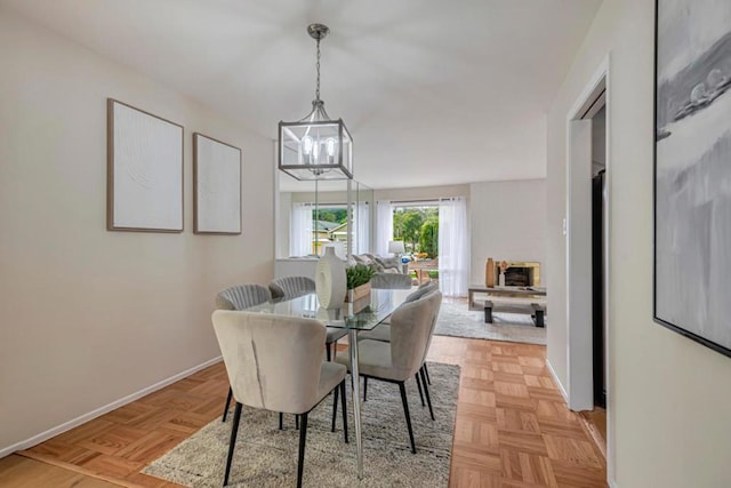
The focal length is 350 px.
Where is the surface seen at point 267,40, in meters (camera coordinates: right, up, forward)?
(-0.60, 1.24, 2.12)

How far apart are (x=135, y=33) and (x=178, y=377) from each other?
2.53m

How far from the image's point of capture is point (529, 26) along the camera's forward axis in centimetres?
197

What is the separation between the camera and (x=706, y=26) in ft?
2.80

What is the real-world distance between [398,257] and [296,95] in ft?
17.4

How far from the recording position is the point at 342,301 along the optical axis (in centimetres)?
215

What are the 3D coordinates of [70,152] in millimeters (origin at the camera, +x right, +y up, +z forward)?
(-1831, 567, 2148)

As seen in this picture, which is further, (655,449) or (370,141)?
(370,141)

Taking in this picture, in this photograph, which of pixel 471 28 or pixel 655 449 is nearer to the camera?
pixel 655 449

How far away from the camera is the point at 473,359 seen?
3.45 metres

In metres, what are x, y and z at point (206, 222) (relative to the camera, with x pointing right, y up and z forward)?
(-1.46, 0.20, 3.17)

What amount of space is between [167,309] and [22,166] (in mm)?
1349

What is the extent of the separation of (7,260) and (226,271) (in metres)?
1.68

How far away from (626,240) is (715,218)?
652 mm

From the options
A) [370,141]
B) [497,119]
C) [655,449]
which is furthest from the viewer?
[370,141]

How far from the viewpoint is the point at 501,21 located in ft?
6.28

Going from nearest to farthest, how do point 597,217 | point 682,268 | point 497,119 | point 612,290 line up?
point 682,268
point 612,290
point 597,217
point 497,119

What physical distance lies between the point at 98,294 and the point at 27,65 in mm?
1393

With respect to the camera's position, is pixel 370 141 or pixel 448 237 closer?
pixel 370 141

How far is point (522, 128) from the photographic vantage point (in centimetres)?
380

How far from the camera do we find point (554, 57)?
7.54ft

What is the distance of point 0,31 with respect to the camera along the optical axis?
1837mm

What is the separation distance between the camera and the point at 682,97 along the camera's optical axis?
3.16 ft
